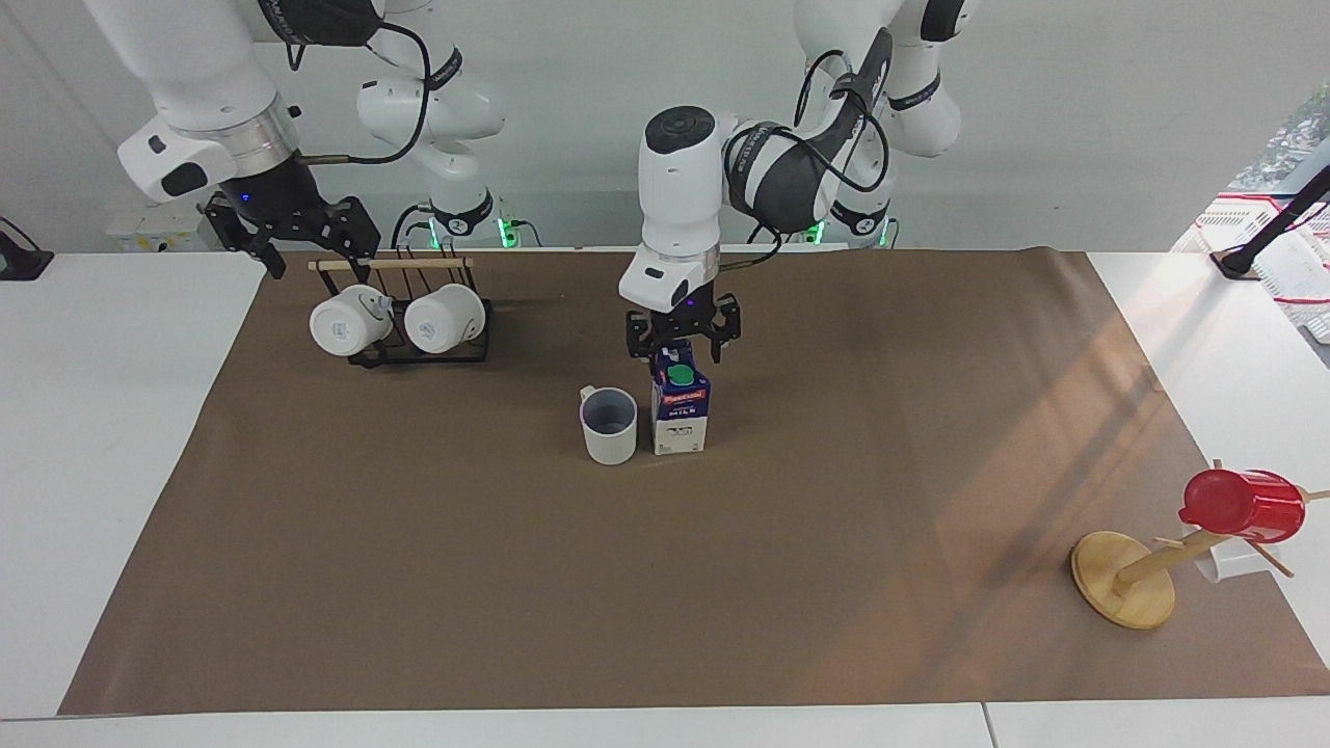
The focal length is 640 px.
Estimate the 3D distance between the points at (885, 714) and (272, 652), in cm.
77.1
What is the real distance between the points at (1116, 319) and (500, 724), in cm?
122.2
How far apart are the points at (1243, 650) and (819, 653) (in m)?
0.561
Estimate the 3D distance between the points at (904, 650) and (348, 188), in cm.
182.1
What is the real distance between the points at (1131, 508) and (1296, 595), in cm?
22.0
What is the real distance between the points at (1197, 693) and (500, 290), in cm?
119.1
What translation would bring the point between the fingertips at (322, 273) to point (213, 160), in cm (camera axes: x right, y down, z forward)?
1.4, -6.1, -18.8
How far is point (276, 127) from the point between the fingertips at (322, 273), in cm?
19.8
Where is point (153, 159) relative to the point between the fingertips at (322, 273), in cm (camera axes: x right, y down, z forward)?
-2.7, -5.9, -19.7
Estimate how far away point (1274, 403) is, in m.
1.074
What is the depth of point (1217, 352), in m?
1.137
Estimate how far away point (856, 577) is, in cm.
88.2
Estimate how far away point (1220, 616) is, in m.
0.865
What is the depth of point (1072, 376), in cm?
109.1
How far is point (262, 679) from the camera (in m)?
0.792
